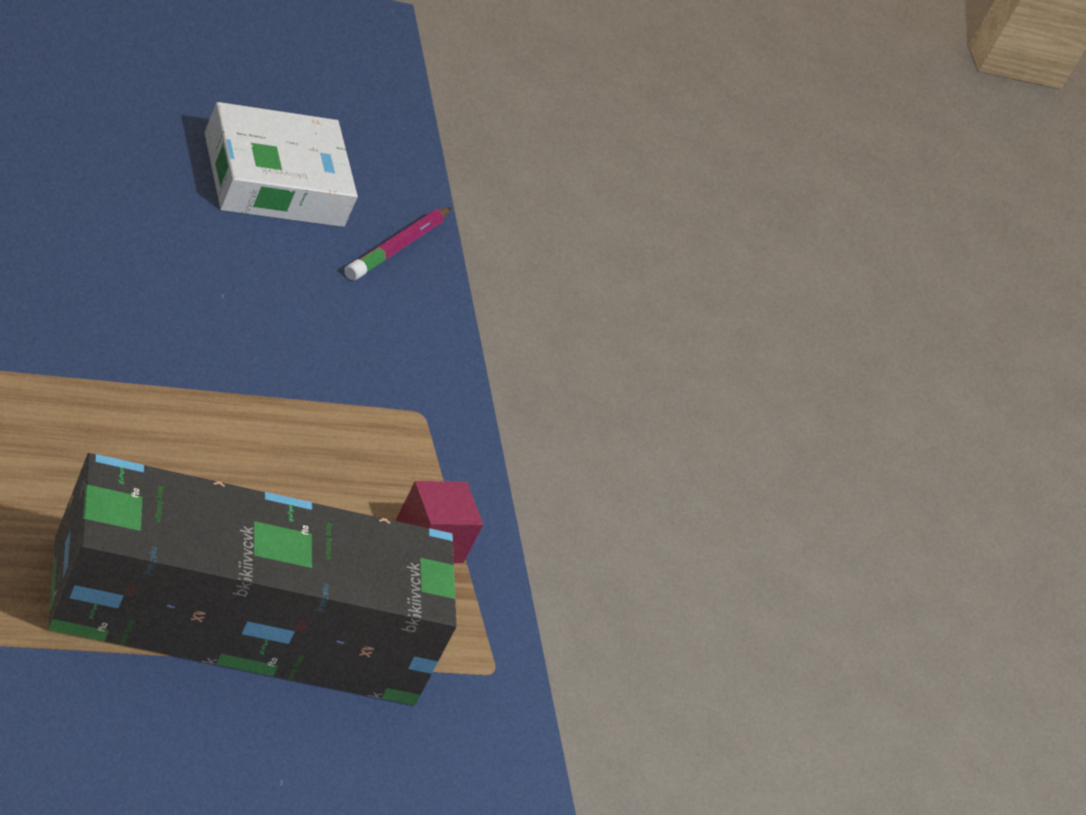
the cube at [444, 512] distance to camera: 178 centimetres
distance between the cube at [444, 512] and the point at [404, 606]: 13 centimetres
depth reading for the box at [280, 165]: 196 centimetres
